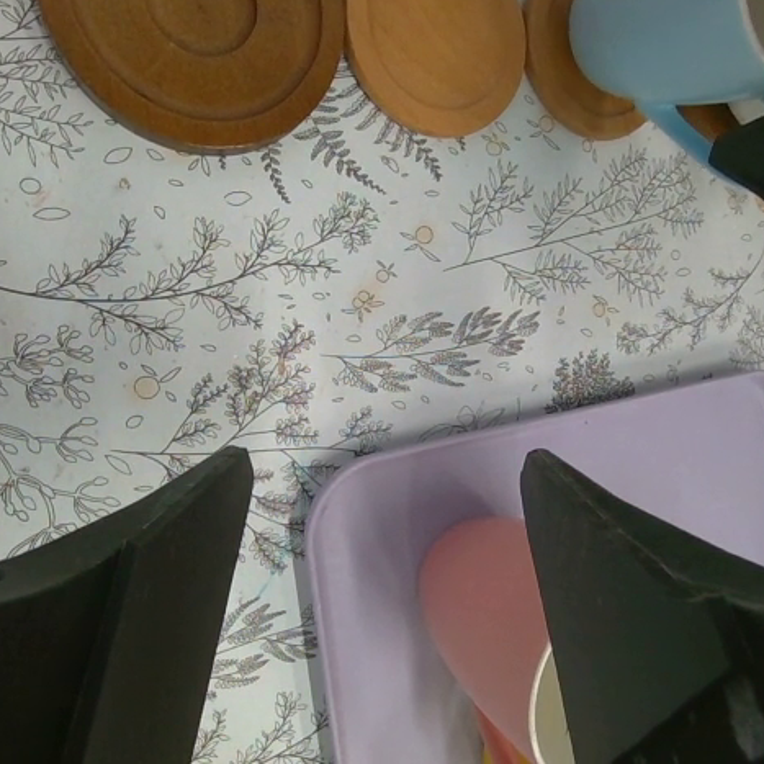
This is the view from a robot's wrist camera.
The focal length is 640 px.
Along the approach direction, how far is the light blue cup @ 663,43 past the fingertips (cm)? 17.2
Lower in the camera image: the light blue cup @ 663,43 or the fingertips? the fingertips
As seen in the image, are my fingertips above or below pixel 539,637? above
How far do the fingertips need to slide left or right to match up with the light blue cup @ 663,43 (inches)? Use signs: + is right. 4.1
